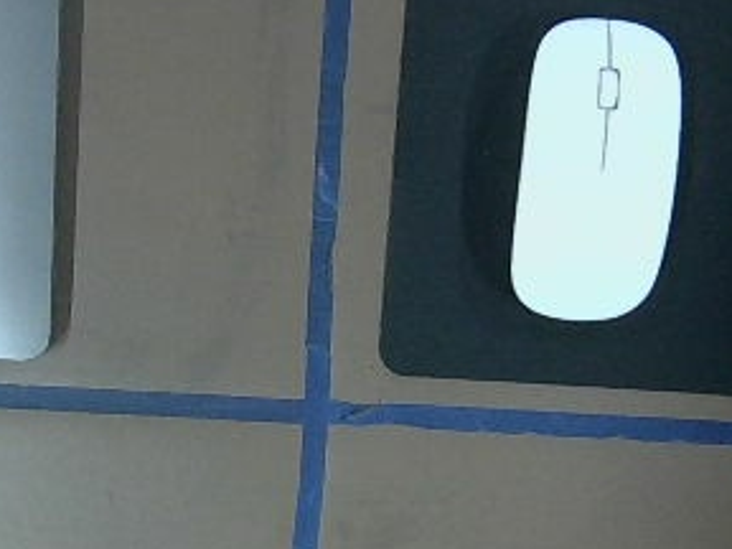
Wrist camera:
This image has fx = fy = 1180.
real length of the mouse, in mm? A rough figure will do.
Looks like 113 mm.
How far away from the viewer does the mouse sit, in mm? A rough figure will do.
Close to 440 mm.
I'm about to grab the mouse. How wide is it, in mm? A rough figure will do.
Looks like 57 mm.
